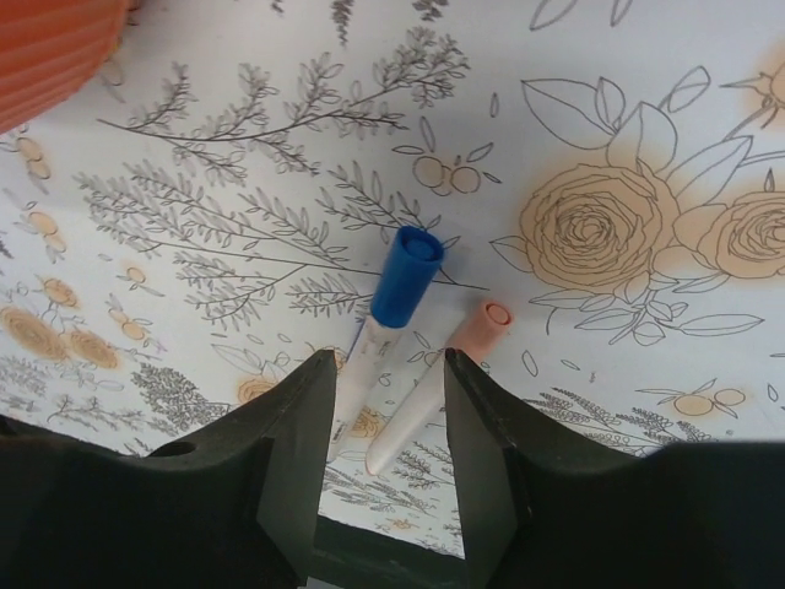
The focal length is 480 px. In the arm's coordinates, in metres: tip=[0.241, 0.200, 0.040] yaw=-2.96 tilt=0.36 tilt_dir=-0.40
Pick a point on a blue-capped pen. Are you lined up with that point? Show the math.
Blue-capped pen: pixel (405, 276)
Spot straight below the gripper: (402, 330)
Gap right in the picture ~ 0.001 m
Gap up in the picture ~ 0.024 m
Picture right, in the arm's axes = (cos(yaw), sin(yaw)) = (cos(-2.96), sin(-2.96)) = (-0.984, -0.181)
Picture up, in the arm's axes = (-sin(yaw), cos(yaw)) = (0.181, -0.984)
Move = gap right * picture right + gap up * picture up = 0.001 * (-0.984, -0.181) + 0.024 * (0.181, -0.984) = (0.003, -0.024) m
New position = tip + move = (0.241, 0.200) + (0.003, -0.024) = (0.244, 0.176) m
Length of the move = sqrt(0.003**2 + (-0.024)**2) = 0.024 m
Lined up (within 0.02 m)? 0.024 >= 0.02, so no
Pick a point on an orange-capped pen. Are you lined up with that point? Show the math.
Orange-capped pen: pixel (481, 333)
Spot straight below the gripper: (402, 330)
Gap right in the picture ~ 0.025 m
Gap up in the picture ~ -0.004 m
Picture right, in the arm's axes = (cos(yaw), sin(yaw)) = (cos(-2.96), sin(-2.96)) = (-0.984, -0.181)
Picture up, in the arm's axes = (-sin(yaw), cos(yaw)) = (0.181, -0.984)
Move = gap right * picture right + gap up * picture up = 0.025 * (-0.984, -0.181) + (-0.004) * (0.181, -0.984) = (-0.025, -0.001) m
New position = tip + move = (0.241, 0.200) + (-0.025, -0.001) = (0.216, 0.199) m
Length of the move = sqrt((-0.025)**2 + (-0.001)**2) = 0.025 m
Lined up (within 0.02 m)? 0.025 >= 0.02, so no
